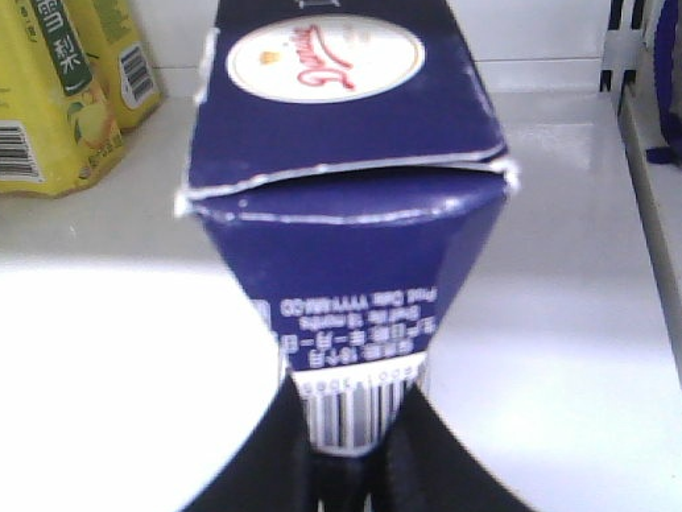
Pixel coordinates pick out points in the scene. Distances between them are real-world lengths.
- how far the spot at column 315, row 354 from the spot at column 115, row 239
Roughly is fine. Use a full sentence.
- distance from the spot at column 315, row 354 to the spot at column 115, row 239 is roughly 23 cm
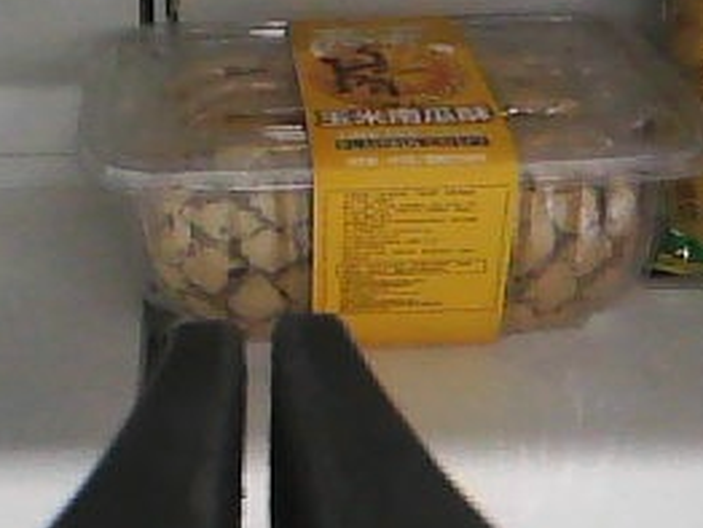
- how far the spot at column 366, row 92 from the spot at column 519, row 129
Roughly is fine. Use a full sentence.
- distance from the spot at column 366, row 92 to the spot at column 519, row 129 is roughly 6 cm
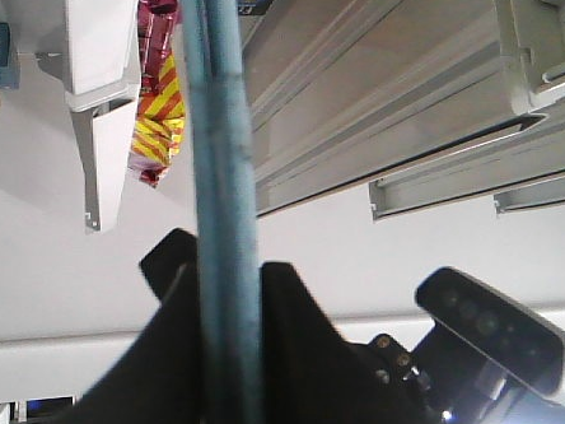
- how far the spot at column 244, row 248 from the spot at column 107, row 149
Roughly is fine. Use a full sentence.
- distance from the spot at column 244, row 248 to the spot at column 107, row 149 is roughly 38 cm
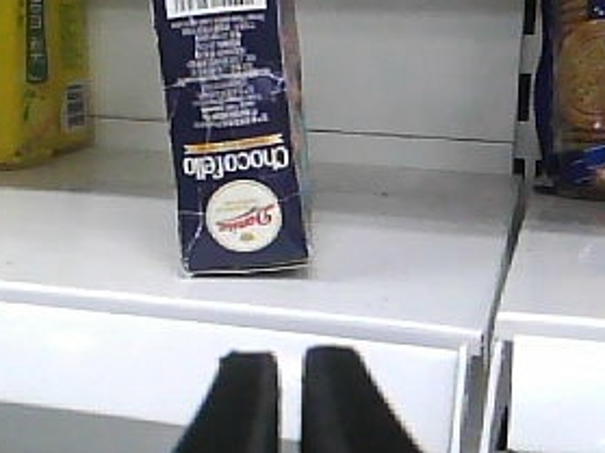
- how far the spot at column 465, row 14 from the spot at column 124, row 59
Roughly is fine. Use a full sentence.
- distance from the spot at column 465, row 14 to the spot at column 124, row 59 is roughly 21 cm
